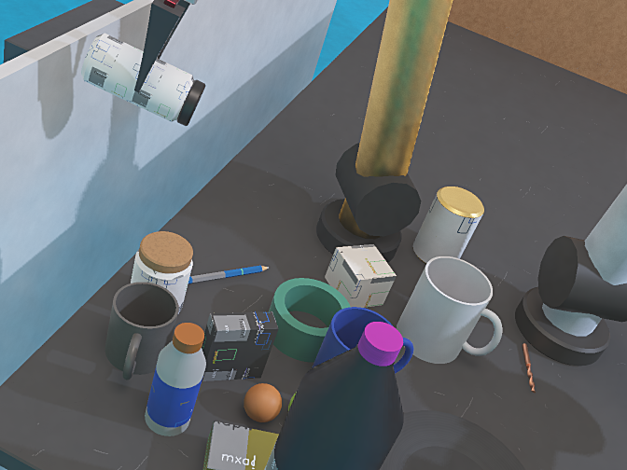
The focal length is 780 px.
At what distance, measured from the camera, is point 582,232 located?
140.8 cm

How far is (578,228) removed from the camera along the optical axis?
1417mm

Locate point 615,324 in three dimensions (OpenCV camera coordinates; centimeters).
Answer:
(46.5, 13.9, 121.5)

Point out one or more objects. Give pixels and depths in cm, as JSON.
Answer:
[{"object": "bottle", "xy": [176, 381], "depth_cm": 77.1}, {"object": "box", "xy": [238, 344], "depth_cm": 87.1}, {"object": "mug", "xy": [136, 338], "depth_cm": 82.6}]

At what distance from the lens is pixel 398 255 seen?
1196 millimetres

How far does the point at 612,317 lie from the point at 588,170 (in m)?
0.605

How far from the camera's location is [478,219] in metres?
1.149

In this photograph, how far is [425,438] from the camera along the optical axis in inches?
36.06

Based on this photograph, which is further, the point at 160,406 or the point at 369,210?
the point at 369,210

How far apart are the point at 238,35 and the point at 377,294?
0.703 m

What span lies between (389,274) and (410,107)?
22.5cm

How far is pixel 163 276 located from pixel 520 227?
71.1cm

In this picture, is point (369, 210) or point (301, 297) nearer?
point (301, 297)

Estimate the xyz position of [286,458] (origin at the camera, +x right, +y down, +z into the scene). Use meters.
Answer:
(-0.022, 0.181, 0.629)

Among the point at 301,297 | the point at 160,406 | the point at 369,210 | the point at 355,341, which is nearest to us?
the point at 160,406

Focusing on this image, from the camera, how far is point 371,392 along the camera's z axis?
1.900ft

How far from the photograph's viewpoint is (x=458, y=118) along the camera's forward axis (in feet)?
5.359

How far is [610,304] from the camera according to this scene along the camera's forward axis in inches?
41.52
